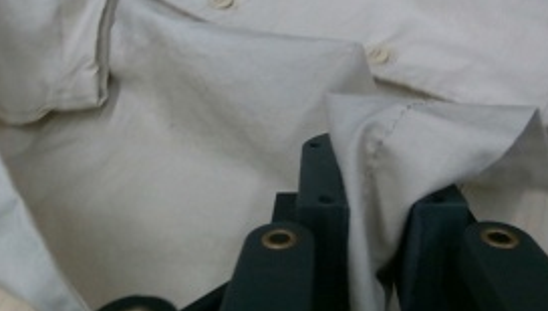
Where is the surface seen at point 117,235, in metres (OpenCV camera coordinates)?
(-0.053, 0.027, 0.159)

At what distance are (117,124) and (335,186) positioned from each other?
0.410ft

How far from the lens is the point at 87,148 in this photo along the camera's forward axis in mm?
181

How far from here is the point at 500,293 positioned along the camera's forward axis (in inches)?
2.22

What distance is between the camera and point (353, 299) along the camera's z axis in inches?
3.16

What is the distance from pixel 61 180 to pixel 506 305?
16.5cm

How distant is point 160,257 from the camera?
14.9cm

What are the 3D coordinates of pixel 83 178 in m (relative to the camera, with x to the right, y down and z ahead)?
(-0.072, 0.009, 0.176)

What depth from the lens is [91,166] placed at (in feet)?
0.58

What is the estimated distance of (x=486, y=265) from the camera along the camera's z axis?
0.06 meters

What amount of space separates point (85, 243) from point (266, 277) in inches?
4.49

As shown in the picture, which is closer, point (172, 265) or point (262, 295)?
point (262, 295)

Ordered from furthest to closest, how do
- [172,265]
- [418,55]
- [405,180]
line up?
[418,55]
[172,265]
[405,180]

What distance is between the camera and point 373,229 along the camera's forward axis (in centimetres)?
8.2

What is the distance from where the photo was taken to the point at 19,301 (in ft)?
0.51

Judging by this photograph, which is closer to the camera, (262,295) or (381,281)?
(262,295)

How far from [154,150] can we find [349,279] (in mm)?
115
